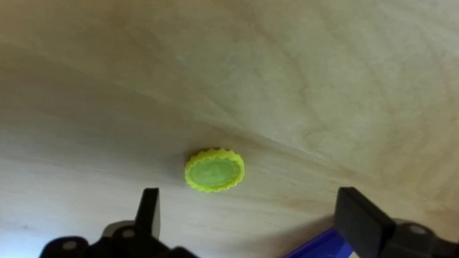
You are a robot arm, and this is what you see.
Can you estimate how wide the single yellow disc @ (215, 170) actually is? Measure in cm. 3.2 centimeters.
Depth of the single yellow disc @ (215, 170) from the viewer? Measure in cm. 17.3 centimeters.
